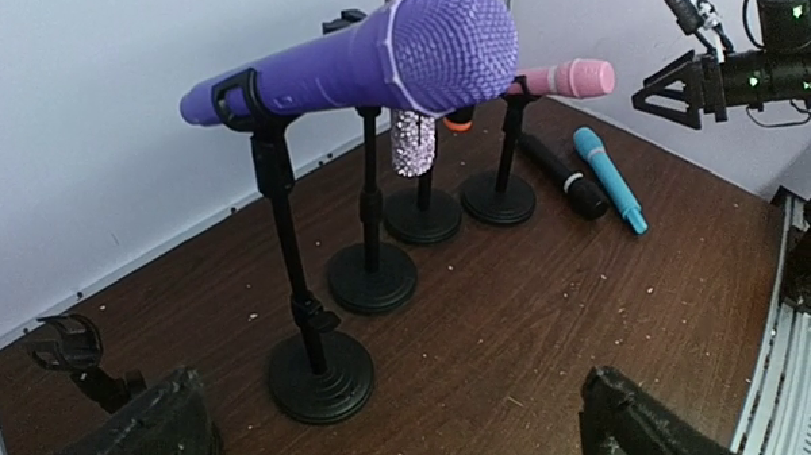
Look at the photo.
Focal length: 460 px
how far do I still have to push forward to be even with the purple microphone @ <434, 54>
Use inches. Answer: roughly 3.2 inches
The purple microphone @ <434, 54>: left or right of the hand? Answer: right
